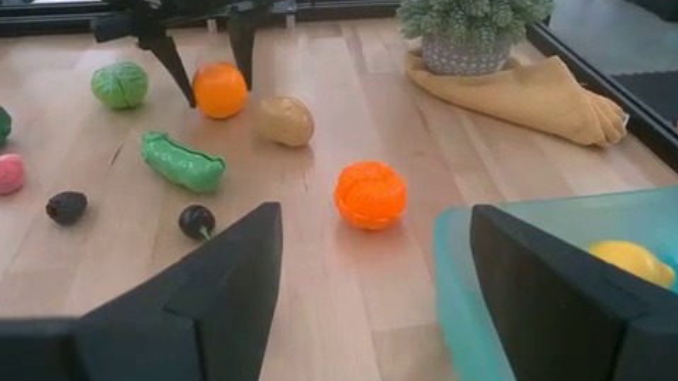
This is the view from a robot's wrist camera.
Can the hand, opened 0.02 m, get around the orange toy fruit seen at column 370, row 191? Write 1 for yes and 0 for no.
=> 0
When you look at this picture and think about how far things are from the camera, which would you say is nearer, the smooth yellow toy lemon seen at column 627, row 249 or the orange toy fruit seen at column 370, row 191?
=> the smooth yellow toy lemon
